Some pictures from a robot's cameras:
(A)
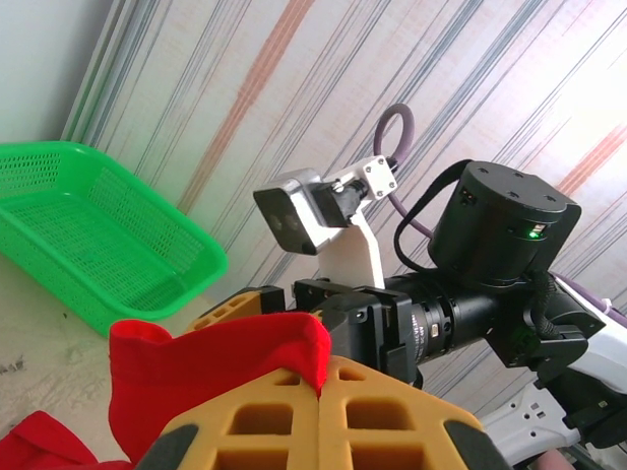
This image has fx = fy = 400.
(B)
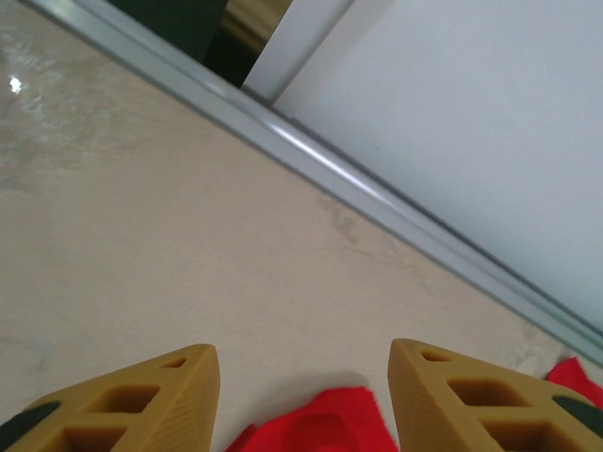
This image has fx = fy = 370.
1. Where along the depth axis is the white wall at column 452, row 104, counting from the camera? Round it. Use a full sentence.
The white wall at column 452, row 104 appears at a camera distance of 33 cm.
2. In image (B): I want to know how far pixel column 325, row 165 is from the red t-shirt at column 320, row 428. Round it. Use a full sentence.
Measured point to point, pixel column 325, row 165 and the red t-shirt at column 320, row 428 are 22 cm apart.
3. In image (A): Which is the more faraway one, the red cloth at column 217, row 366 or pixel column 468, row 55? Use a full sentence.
In terms of distance to the camera, between the red cloth at column 217, row 366 and pixel column 468, row 55 the larger belongs to pixel column 468, row 55.
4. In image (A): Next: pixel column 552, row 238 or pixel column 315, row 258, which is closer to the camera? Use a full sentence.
Out of pixel column 552, row 238 and pixel column 315, row 258, closest to the camera is pixel column 552, row 238.
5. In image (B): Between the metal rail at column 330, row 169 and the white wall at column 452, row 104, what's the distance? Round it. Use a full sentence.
As the crow flies, the metal rail at column 330, row 169 to the white wall at column 452, row 104 is 13 cm.
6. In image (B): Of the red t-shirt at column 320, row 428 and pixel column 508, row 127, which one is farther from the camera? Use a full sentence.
Of pixel column 508, row 127 and the red t-shirt at column 320, row 428, the camera is farther from pixel column 508, row 127.
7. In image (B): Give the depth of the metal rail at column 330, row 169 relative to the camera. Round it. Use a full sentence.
Looking through the camera, the metal rail at column 330, row 169 is about 35 cm away.
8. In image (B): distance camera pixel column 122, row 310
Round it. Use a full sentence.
In camera coordinates, pixel column 122, row 310 has a depth of 23 cm.
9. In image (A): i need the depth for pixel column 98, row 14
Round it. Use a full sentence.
The range from the camera to pixel column 98, row 14 is 70 cm.
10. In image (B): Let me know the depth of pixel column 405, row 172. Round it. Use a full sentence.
In camera coordinates, pixel column 405, row 172 has a depth of 43 cm.
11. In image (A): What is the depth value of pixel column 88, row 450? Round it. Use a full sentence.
Pixel column 88, row 450 appears at a camera distance of 42 cm.
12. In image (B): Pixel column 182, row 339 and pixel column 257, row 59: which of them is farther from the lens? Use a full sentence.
Between pixel column 182, row 339 and pixel column 257, row 59, the greater distance from the camera belongs to pixel column 257, row 59.
